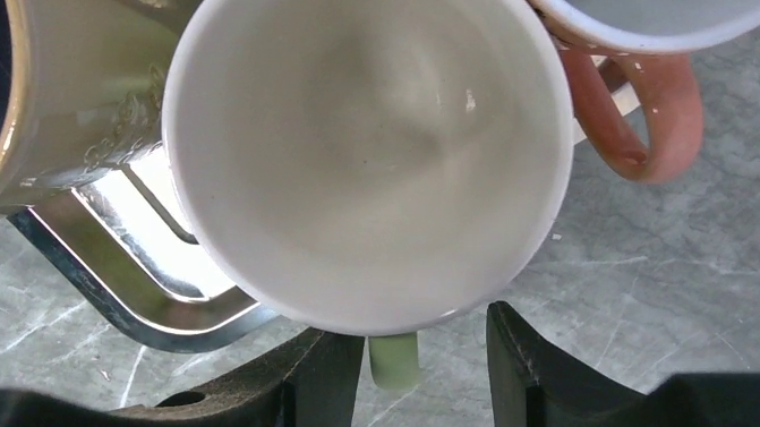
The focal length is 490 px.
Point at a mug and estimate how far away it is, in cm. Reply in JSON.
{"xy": [367, 110], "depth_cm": 13.8}
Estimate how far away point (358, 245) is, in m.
0.122
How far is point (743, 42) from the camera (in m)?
0.202
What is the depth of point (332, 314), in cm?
10.5
